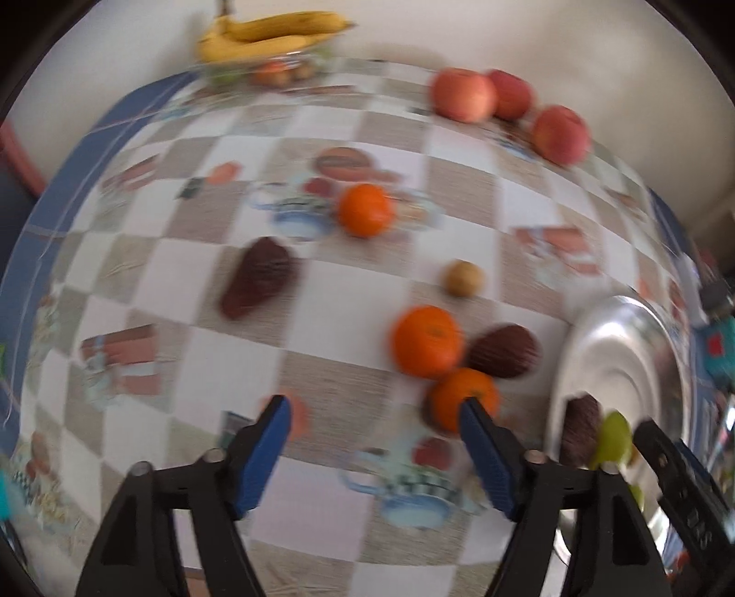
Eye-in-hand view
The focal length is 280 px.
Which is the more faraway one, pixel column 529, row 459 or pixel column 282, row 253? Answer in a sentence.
Pixel column 282, row 253 is further away.
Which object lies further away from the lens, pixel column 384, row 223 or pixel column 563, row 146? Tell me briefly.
pixel column 563, row 146
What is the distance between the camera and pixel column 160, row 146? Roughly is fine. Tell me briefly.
Close to 21 centimeters.
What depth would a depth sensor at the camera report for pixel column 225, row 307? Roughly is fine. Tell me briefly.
Depth: 15 centimeters.
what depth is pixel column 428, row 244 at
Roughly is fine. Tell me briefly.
20 centimeters or so.
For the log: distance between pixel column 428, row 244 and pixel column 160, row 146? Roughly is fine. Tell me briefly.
~32 centimeters
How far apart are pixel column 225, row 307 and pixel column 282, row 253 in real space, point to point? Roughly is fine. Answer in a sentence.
It's about 5 centimeters.
